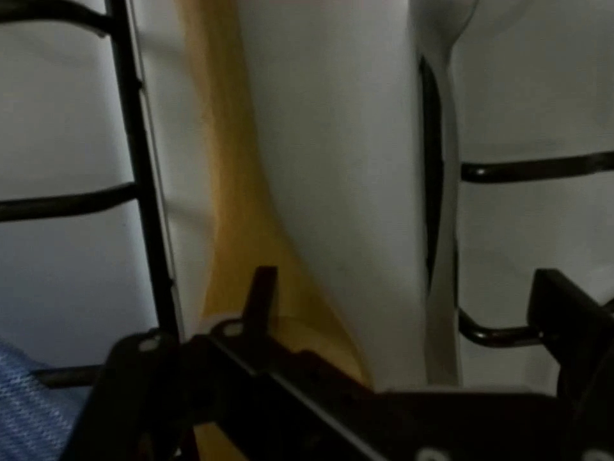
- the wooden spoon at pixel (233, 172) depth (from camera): 16.9 centimetres.
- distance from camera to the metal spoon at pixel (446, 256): 19.3 centimetres.
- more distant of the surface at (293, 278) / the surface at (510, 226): The surface at (510, 226).
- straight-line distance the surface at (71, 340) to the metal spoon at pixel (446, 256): 16.8 centimetres.
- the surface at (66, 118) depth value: 19.2 centimetres.
